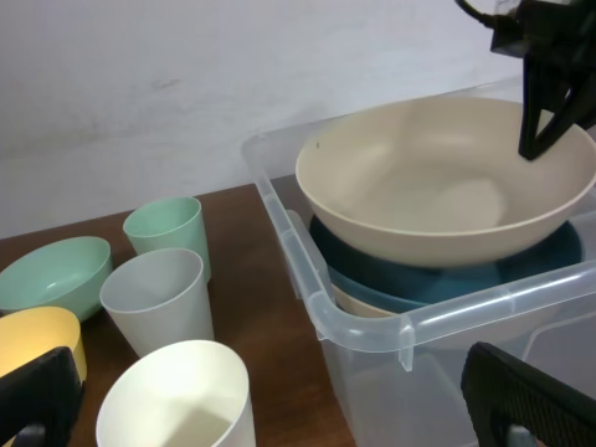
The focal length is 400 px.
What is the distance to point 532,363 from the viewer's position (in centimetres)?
20.6

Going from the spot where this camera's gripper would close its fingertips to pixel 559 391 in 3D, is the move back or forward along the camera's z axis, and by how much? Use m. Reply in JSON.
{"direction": "back", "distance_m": 0.024}

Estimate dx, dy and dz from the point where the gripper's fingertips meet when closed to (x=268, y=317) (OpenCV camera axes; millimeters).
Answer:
(-21, 51, 271)

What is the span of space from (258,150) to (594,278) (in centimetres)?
27.8

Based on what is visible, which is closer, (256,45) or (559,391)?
(559,391)

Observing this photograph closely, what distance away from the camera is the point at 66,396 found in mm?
87

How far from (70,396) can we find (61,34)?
549 millimetres

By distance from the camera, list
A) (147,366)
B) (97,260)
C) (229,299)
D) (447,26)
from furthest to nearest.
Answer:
(447,26)
(97,260)
(229,299)
(147,366)

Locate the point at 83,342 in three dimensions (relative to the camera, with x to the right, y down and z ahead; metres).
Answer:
(-0.201, 0.112, 0.366)

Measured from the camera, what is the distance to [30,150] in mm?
542

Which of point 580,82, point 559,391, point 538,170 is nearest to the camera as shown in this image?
point 559,391

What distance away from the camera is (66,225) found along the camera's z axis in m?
0.596

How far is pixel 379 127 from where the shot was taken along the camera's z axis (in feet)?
1.243

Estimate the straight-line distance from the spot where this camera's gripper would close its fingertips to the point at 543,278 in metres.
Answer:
0.130

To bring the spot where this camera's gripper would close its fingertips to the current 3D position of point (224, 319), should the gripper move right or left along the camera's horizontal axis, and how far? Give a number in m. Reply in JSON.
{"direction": "left", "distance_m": 0.063}

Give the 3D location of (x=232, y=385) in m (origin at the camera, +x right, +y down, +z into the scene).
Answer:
(-0.038, 0.095, 0.234)

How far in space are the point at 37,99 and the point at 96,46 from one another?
0.108 m

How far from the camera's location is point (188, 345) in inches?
9.38

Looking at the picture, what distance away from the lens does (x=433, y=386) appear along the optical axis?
191 millimetres

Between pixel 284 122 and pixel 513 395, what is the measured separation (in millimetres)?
558

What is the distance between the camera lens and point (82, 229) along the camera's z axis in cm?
57.5

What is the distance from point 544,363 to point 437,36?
20.54 inches

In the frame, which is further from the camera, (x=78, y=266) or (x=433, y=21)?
(x=433, y=21)

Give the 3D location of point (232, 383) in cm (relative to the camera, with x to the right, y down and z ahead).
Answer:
(-3.8, 9.3, 23.3)

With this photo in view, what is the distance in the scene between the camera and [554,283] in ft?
0.550

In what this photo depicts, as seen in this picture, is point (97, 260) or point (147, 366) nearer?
point (147, 366)

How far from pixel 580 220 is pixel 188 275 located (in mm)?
390
